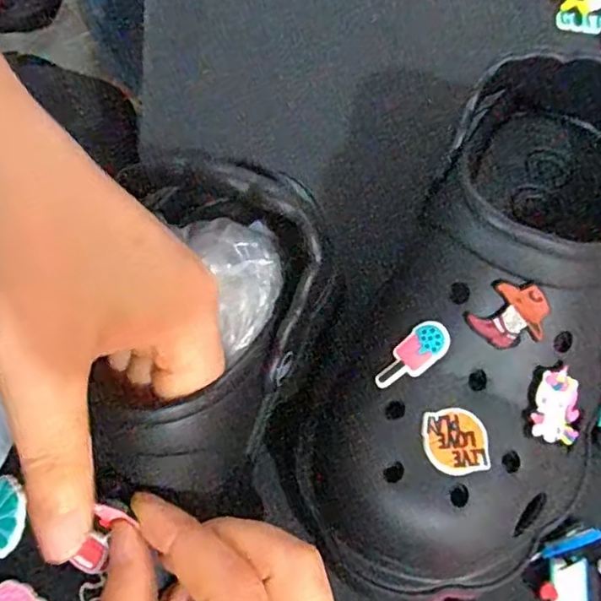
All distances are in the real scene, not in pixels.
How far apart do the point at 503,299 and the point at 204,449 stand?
120mm

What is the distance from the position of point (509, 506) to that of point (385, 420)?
2.16 inches

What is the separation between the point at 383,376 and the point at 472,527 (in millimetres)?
63

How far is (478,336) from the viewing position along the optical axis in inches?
8.67

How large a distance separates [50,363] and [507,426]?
15.8 cm

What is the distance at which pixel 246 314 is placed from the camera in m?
0.209

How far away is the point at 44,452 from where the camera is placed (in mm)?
158

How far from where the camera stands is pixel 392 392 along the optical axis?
8.65 inches

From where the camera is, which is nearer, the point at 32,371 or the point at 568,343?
the point at 32,371

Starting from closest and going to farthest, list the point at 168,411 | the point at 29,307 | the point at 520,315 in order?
the point at 29,307 → the point at 168,411 → the point at 520,315

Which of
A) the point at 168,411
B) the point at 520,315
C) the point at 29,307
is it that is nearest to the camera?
the point at 29,307

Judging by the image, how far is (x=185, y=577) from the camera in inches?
6.56

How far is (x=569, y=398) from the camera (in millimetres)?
220

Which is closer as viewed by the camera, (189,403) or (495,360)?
(189,403)

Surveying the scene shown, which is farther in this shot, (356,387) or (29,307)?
(356,387)

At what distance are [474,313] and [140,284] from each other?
122 millimetres

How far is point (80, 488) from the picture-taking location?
162 millimetres

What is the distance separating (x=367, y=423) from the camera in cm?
21.8

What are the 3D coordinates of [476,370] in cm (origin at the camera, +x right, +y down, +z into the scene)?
(6.6, 2.6, 22.0)

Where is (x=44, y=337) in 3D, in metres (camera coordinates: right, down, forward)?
(-0.067, 0.010, 0.154)

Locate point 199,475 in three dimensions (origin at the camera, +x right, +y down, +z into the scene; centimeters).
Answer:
(-3.4, 5.9, 19.8)

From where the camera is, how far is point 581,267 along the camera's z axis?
21.6 cm
